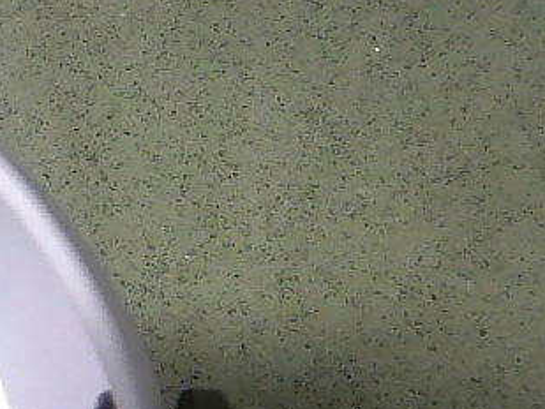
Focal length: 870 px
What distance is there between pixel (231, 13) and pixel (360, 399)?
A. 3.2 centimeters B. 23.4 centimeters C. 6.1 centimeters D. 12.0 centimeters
B
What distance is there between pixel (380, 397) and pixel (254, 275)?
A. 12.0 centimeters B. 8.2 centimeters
B
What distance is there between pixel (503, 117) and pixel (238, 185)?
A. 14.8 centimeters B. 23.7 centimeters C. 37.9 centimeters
A
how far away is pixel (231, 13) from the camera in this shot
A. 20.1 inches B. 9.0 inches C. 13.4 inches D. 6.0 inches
A
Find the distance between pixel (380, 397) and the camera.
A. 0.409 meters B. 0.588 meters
A
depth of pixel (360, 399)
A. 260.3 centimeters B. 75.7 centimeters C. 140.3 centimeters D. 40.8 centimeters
D
